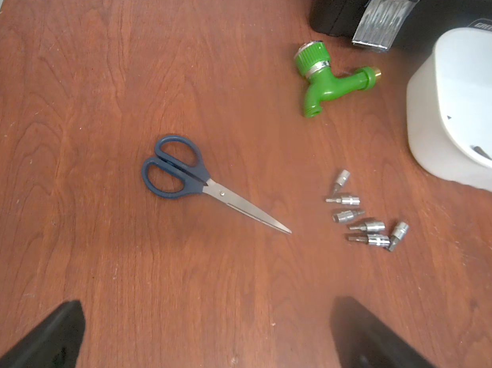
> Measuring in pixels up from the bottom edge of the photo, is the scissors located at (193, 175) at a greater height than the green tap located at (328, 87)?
no
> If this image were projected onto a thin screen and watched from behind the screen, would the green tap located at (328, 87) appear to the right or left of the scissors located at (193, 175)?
left
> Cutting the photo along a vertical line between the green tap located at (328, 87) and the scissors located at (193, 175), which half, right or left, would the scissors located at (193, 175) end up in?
left
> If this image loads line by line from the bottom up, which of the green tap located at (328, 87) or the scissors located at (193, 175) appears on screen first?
the scissors
